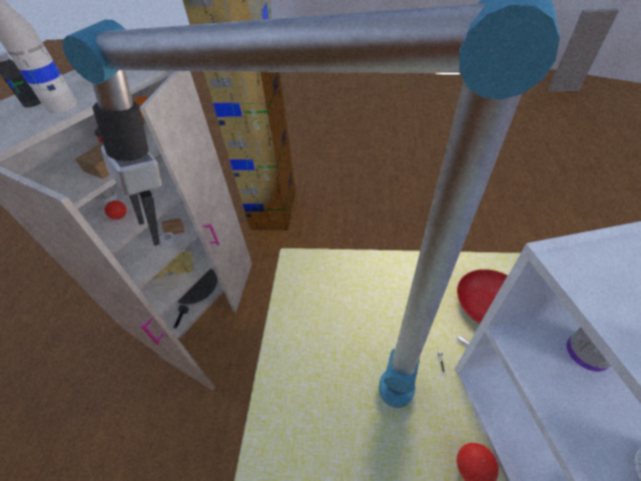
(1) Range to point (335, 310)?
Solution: Somewhere near 92.0 centimetres.
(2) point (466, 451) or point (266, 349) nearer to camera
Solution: Point (466, 451), it seems.
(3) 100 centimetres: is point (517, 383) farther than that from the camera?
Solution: No.
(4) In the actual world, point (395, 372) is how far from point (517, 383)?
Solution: About 20.3 centimetres.
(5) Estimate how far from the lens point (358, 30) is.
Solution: Roughly 27.5 centimetres.
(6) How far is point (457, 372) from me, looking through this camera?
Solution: Close to 78.7 centimetres.
